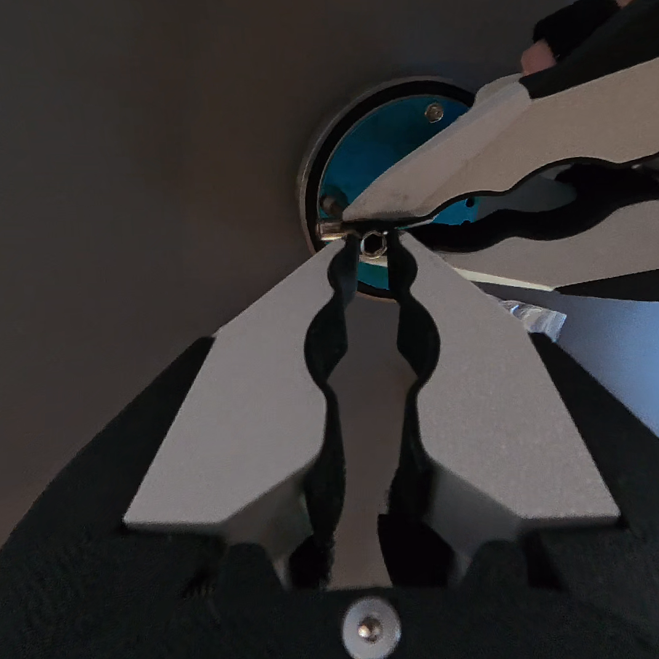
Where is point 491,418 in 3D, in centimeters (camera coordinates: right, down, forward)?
(2.6, 1.4, 7.8)

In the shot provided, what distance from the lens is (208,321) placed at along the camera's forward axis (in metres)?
0.232

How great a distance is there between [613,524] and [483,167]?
0.317 feet

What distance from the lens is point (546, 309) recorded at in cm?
27.8

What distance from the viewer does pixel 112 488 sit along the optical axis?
0.074 m

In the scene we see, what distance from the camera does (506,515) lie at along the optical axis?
6.5 centimetres

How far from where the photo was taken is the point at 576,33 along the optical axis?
0.128m

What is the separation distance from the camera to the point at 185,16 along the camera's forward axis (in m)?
0.165

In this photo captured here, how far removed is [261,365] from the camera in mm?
92

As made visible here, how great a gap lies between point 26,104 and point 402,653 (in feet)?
0.633

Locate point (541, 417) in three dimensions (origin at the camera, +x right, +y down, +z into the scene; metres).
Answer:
(0.034, 0.014, 0.077)

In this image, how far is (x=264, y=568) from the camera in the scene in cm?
6.3

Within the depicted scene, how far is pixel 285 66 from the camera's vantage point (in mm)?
179

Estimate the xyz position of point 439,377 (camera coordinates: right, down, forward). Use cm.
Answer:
(2.0, 0.8, 8.5)
